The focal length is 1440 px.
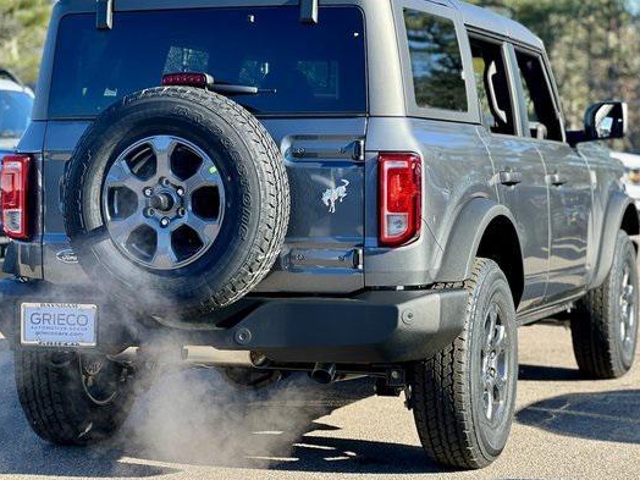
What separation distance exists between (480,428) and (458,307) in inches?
22.1

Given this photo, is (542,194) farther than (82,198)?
Yes

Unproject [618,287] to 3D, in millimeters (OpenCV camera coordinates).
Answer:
(1739, 277, 8387)

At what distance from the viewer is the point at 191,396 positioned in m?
7.75

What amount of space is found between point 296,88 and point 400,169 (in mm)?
563

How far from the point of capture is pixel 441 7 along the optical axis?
20.3 feet

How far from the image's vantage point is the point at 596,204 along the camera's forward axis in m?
8.02

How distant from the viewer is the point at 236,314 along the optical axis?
17.8ft

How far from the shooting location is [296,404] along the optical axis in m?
7.47

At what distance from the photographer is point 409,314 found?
17.5ft

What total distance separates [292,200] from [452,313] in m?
0.75

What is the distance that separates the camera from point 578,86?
77300mm

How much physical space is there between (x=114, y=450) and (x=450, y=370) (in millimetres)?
1668

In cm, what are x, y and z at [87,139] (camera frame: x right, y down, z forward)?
(-87, -37, 536)

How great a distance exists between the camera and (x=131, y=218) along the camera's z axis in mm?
5313

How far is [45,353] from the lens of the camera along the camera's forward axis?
604cm

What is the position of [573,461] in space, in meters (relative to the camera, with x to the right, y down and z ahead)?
(1.08, 0.94, 6.13)

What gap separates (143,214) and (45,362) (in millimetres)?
1147

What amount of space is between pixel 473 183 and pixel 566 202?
1594 millimetres

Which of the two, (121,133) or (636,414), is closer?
(121,133)

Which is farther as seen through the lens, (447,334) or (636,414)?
(636,414)
